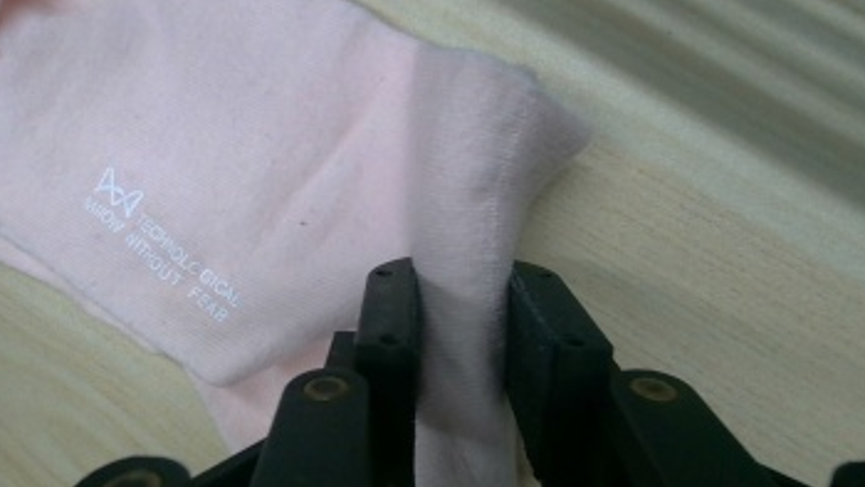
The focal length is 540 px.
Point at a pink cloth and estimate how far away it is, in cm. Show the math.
Position in the image: (189, 142)
Edge pixels: (139, 336), (365, 12)
Size in the image = sqrt((365 - 139)^2 + (336 - 12)^2) = 395 px
Real size ≈ 9.1 cm
Depth = focal length * real size / size in the image = 540 * 9.1 / 395 = 12.4 cm
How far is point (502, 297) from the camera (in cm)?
8.9
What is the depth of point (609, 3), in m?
0.106
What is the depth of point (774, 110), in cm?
10.2
